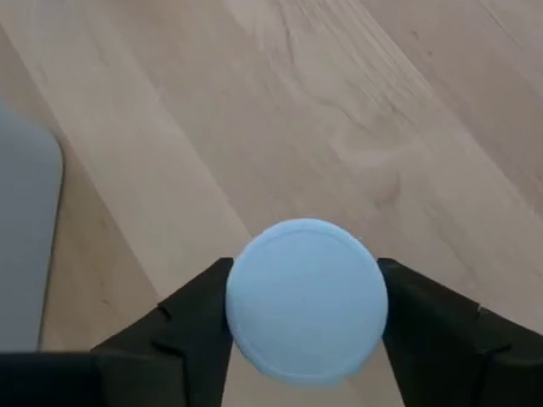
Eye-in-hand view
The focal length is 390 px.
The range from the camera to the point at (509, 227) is 5.9 in.
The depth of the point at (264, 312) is 3.4 in.
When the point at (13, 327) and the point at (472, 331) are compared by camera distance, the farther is the point at (13, 327).
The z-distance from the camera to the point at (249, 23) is 6.9 in.
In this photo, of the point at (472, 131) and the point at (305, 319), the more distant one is the point at (472, 131).
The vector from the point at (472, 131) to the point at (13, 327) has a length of 7.7 in.
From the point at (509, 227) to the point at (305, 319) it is 4.2 in.
